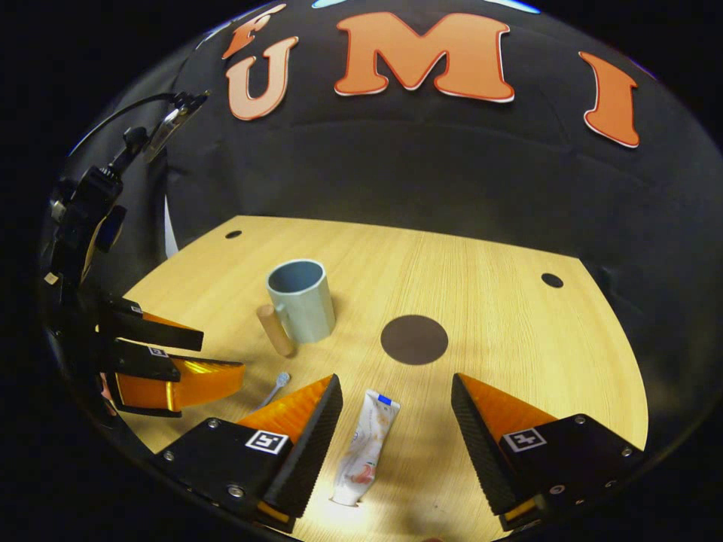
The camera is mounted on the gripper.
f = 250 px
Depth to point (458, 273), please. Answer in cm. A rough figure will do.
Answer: Roughly 35 centimetres
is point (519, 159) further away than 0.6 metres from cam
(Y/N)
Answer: N
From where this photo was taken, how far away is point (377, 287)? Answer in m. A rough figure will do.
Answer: Roughly 0.34 metres
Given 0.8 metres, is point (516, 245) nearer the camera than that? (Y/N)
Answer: Y
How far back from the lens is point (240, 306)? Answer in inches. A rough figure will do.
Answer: Roughly 13 inches
